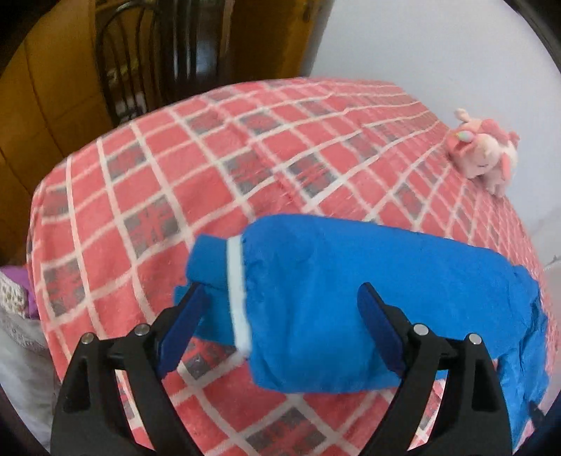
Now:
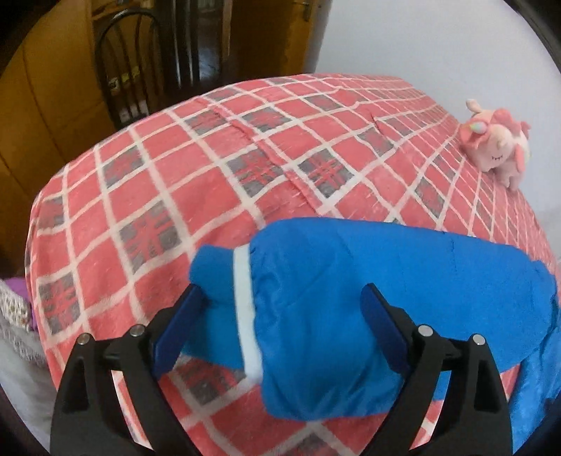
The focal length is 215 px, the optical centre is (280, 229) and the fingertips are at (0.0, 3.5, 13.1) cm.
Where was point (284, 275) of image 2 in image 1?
[270, 262]
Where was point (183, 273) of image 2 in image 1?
[182, 258]
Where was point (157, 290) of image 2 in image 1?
[158, 272]
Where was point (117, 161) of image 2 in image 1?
[120, 156]
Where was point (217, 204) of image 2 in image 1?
[213, 199]
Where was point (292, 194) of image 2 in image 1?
[280, 193]
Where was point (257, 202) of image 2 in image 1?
[249, 199]
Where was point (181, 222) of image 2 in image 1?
[180, 214]
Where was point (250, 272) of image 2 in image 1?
[242, 259]
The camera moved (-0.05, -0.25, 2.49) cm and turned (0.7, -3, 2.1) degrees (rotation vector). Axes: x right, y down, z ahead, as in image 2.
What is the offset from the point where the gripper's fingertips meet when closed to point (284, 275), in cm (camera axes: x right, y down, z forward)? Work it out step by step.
Match in image 1: (270, 262)
Lens distortion: too large to triangulate
Depth by eye ≈ 13.1 cm
Right of the camera = (x − centre x) × depth ÷ focal length = (284 − 280) × 13.1 ÷ 215 = 0.2 cm
Down from the camera = (y − centre y) × depth ÷ focal length = (275 − 229) × 13.1 ÷ 215 = 2.8 cm
From the fingertips = (right, down, depth) − fingertips = (0.2, 2.8, 13.1) − (0.0, 3.5, 13.1) = (0.2, -0.7, 0.0) cm
Is that point where the fingertips would close? yes
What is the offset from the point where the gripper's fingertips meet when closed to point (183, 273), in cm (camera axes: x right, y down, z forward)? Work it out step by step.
Match in image 1: (182, 258)
Lens distortion: small
With the camera's turn undone = (182, 258) rotated by (-0.7, 3, -2.1) degrees = (196, 263)
Disparity in x = 196 − 183 = 13 px
Pixels from centre = 196 − 280 = -84 px
Depth = (focal length × move right − pixels from centre × move ahead) ÷ disparity = (215 × (-0.05) − (-84) × 2.49) ÷ 13 = (-10.75 − (-209.16)) ÷ 13 = 198.41 ÷ 13 = 15.3 cm
Right of the camera ≈ -7.5 cm
Down from the camera ≈ 3.4 cm
From the fingertips = (right, down, depth) − fingertips = (-7.5, 3.4, 15.3) − (0.0, 3.5, 13.1) = (-7.5, -0.1, 2.2) cm
Is that point where the fingertips would close? no
